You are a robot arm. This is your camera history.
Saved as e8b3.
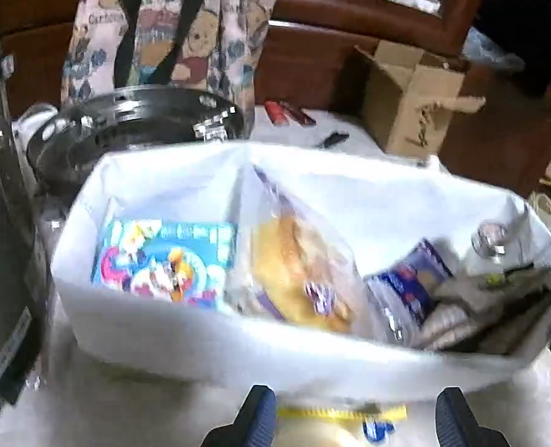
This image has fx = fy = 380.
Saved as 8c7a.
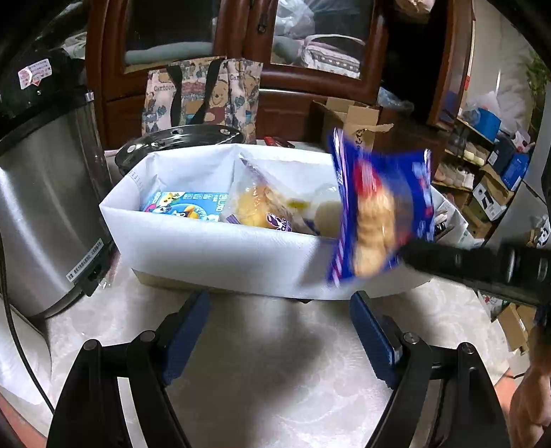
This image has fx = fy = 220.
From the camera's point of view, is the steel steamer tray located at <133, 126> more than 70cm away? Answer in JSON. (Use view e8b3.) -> {"value": false}
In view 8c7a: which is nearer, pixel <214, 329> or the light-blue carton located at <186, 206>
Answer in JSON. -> {"value": "pixel <214, 329>"}
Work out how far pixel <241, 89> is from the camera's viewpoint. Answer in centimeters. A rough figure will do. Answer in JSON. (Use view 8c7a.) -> {"value_cm": 36}
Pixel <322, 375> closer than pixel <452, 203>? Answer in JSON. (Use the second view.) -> {"value": true}
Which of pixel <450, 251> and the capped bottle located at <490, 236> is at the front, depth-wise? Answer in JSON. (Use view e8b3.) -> {"value": "capped bottle located at <490, 236>"}
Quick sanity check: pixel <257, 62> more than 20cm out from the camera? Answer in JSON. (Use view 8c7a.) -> {"value": true}
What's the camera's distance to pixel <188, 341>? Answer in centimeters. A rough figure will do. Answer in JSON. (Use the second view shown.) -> {"value_cm": 8}
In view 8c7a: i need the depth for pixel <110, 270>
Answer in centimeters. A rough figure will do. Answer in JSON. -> {"value_cm": 20}
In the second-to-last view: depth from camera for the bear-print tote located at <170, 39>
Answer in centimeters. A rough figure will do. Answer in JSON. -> {"value_cm": 42}
